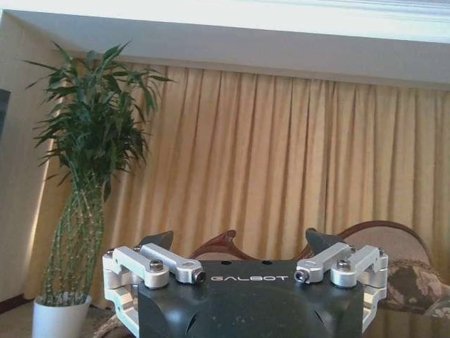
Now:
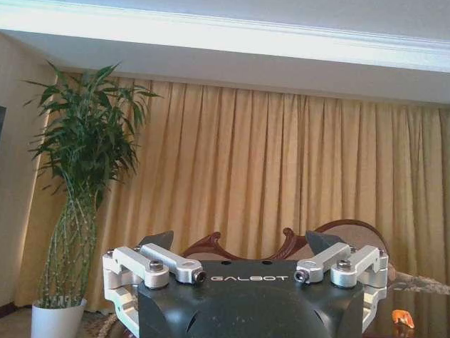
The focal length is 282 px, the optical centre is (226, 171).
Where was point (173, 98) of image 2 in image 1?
[189, 84]
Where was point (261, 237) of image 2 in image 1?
[281, 237]
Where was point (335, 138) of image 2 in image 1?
[367, 129]
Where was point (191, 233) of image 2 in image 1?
[205, 230]
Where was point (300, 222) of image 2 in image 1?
[326, 222]
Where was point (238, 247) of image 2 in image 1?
[255, 247]
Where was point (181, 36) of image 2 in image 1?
[196, 13]
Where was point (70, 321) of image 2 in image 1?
[73, 320]
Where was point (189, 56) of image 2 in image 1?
[205, 36]
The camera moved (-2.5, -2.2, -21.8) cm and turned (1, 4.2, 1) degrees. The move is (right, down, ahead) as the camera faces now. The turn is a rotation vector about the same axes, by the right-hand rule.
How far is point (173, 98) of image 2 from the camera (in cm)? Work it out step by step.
In image 1: (189, 84)
Lens distortion: small
With the camera's turn undone = (189, 84) rotated by (-1, -4.2, -1) degrees = (166, 89)
Disparity in y = 89 - 98 = -9 px, too small to triangulate
Depth ≈ 287.6 cm
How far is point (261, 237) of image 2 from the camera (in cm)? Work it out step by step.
In image 1: (281, 237)
Lens distortion: small
With the camera's turn undone = (281, 237) rotated by (-1, -4.2, -1) degrees = (261, 241)
Disparity in y = 241 - 237 = 4 px, too small to triangulate
Depth ≈ 267.9 cm
